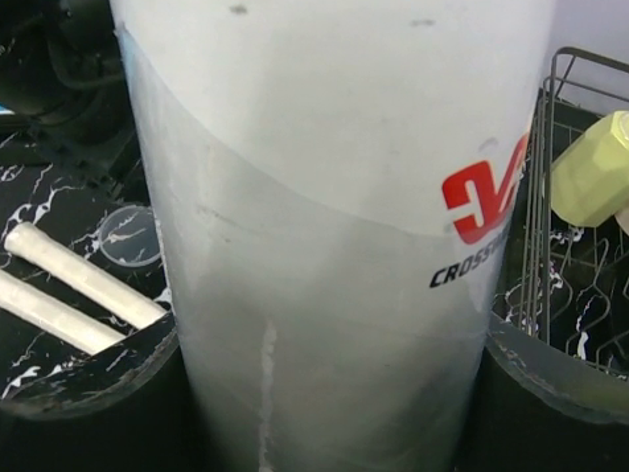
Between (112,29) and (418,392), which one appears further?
(112,29)

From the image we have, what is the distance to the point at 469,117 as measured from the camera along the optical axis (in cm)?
6.1

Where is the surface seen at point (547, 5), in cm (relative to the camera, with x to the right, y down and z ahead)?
(2.9, -2.9, 6.2)

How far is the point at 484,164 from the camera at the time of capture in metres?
0.066

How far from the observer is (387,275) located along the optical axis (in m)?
0.070

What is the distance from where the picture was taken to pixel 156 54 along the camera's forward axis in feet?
0.205

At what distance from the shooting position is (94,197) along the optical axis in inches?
20.58

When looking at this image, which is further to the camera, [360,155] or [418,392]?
[418,392]

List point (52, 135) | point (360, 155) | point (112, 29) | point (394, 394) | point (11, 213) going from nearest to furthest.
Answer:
point (360, 155), point (394, 394), point (112, 29), point (52, 135), point (11, 213)

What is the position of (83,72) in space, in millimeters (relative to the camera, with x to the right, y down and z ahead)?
(-123, -88, 281)

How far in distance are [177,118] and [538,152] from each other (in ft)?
2.036

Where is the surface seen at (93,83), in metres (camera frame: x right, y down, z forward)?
(-0.124, -0.085, 0.294)

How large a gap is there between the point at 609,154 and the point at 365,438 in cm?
48.0

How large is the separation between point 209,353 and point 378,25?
0.194ft

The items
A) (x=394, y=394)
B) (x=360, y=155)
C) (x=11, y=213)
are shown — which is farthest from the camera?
(x=11, y=213)

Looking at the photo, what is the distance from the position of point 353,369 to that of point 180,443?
0.047m

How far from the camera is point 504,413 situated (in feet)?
0.297

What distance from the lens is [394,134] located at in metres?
0.060

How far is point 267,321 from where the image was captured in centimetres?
7.5

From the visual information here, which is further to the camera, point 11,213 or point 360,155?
point 11,213

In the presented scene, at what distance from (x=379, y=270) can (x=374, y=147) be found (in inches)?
0.69

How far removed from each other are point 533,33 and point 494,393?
2.51 inches

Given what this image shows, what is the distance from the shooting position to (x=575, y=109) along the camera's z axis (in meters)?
0.663
